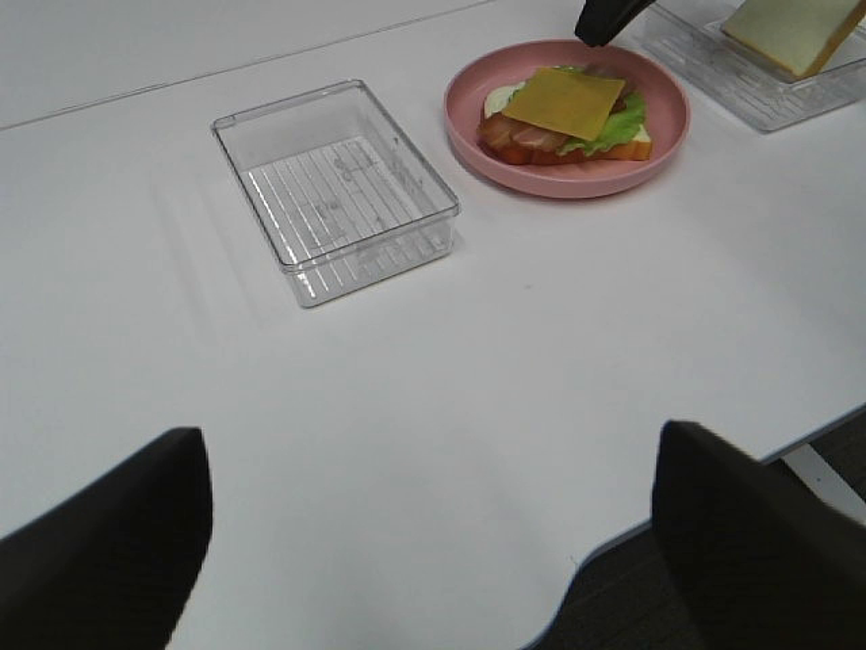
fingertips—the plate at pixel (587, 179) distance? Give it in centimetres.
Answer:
43.3cm
